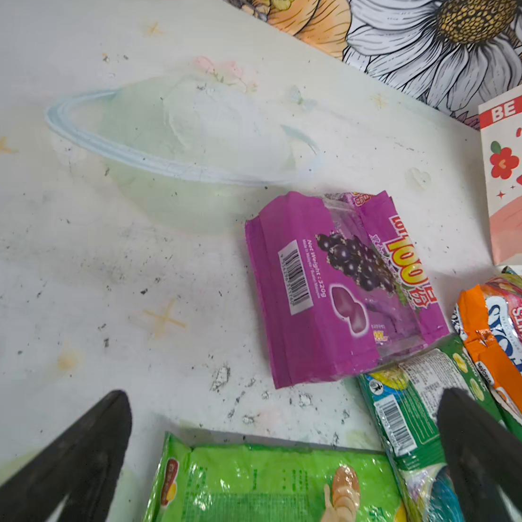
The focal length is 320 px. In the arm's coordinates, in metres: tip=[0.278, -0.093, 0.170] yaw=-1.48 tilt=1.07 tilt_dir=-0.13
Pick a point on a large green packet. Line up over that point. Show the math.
Large green packet: at (215, 483)
Spot straight below the gripper: (198, 431)
Offset right in the image ≈ 0.012 m
Offset up in the image ≈ -0.027 m
Image right, in the arm's axes = (cos(yaw), sin(yaw)) = (cos(-1.48), sin(-1.48)) = (0.091, -0.996)
Image up, in the arm's axes = (-sin(yaw), cos(yaw)) = (0.996, 0.091)
Move = offset right × image right + offset up × image up = 0.012 × (0.091, -0.996) + (-0.027) × (0.996, 0.091) = (-0.026, -0.014) m
Target = tip + move = (0.278, -0.093) + (-0.026, -0.014) = (0.252, -0.107) m
Distance to move = √((-0.026)² + (-0.014)²) = 0.030 m
Already lined up (within 0.02 m)? 0.030 ≥ 0.02, so no
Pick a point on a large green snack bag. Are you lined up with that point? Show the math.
Large green snack bag: at (404, 390)
Spot straight below the gripper: (198, 431)
Offset right in the image ≈ 0.160 m
Offset up in the image ≈ 0.027 m
Image right, in the arm's axes = (cos(yaw), sin(yaw)) = (cos(-1.48), sin(-1.48)) = (0.091, -0.996)
Image up, in the arm's axes = (-sin(yaw), cos(yaw)) = (0.996, 0.091)
Move = offset right × image right + offset up × image up = 0.160 × (0.091, -0.996) + 0.027 × (0.996, 0.091) = (0.041, -0.157) m
Target = tip + move = (0.278, -0.093) + (0.041, -0.157) = (0.319, -0.250) m
Distance to move = √(0.041² + (-0.157)²) = 0.162 m
Lined up (within 0.02 m)? 0.162 ≥ 0.02, so no
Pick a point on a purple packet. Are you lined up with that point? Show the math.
Purple packet: at (350, 308)
Spot straight below the gripper: (198, 431)
Offset right in the image ≈ 0.088 m
Offset up in the image ≈ 0.070 m
Image right, in the arm's axes = (cos(yaw), sin(yaw)) = (cos(-1.48), sin(-1.48)) = (0.091, -0.996)
Image up, in the arm's axes = (-sin(yaw), cos(yaw)) = (0.996, 0.091)
Move = offset right × image right + offset up × image up = 0.088 × (0.091, -0.996) + 0.070 × (0.996, 0.091) = (0.078, -0.081) m
Target = tip + move = (0.278, -0.093) + (0.078, -0.081) = (0.356, -0.174) m
Distance to move = √(0.078² + (-0.081)²) = 0.112 m
Lined up (within 0.02 m)? 0.112 ≥ 0.02, so no
